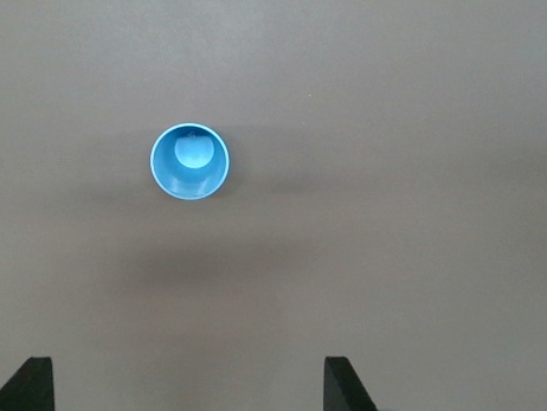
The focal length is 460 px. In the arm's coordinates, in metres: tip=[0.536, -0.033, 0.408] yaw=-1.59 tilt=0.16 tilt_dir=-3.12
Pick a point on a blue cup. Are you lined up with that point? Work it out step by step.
Blue cup: pixel (190, 153)
Where the gripper would land: (208, 161)
Error right in the image ≈ -0.022 m
Error up in the image ≈ 0.010 m
Image right, in the arm's axes = (cos(yaw), sin(yaw)) = (cos(-1.59), sin(-1.59)) = (-0.019, -1.000)
Image up, in the arm's axes = (-sin(yaw), cos(yaw)) = (1.000, -0.019)
Move = error right × image right + error up × image up = -0.022 × (-0.019, -1.000) + 0.010 × (1.000, -0.019) = (0.010, 0.022) m
New position = tip + move = (0.536, -0.033) + (0.010, 0.022) = (0.546, -0.011) m
Length of the move = √(0.010² + 0.022²) = 0.024 m
Lined up (within 0.02 m)? 0.024 ≥ 0.02, so no
